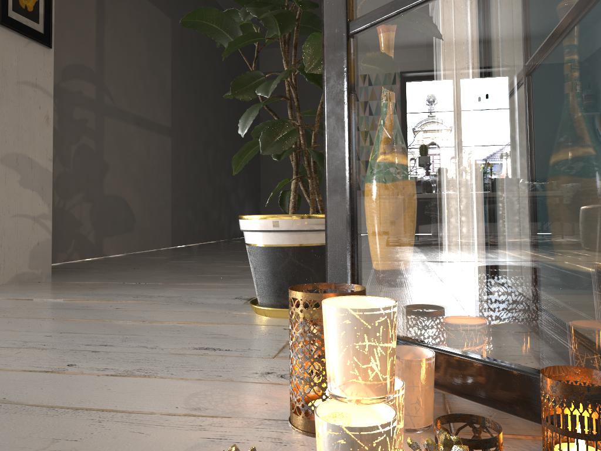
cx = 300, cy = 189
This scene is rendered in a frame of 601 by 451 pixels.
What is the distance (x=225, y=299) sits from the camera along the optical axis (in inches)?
72.3

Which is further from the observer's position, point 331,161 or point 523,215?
point 331,161

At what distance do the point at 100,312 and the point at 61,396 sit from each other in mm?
793

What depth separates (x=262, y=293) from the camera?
153cm

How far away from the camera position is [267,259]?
149 centimetres

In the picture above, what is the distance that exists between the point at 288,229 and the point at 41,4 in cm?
204

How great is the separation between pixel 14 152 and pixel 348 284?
221cm

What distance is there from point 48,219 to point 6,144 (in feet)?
1.51

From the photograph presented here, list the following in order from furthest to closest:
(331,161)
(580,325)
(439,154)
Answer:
(331,161)
(439,154)
(580,325)

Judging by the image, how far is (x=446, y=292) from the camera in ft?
2.71

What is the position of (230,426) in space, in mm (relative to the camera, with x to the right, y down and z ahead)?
(-97, 327, 719)

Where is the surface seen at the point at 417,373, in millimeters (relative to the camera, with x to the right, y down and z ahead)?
(155, 242, 685)

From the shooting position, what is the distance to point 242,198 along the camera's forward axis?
24.1 ft

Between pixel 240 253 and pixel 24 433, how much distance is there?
345cm

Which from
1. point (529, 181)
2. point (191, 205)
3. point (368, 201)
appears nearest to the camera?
point (529, 181)

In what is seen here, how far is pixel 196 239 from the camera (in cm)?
570

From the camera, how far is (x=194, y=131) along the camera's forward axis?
5.71 meters

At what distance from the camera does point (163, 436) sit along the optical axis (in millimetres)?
692

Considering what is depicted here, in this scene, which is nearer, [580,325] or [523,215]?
[580,325]

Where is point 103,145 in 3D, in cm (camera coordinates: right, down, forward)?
(-150, -34, 396)

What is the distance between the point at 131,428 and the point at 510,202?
0.62 metres

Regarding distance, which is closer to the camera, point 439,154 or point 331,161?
point 439,154

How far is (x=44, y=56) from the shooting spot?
8.75 ft
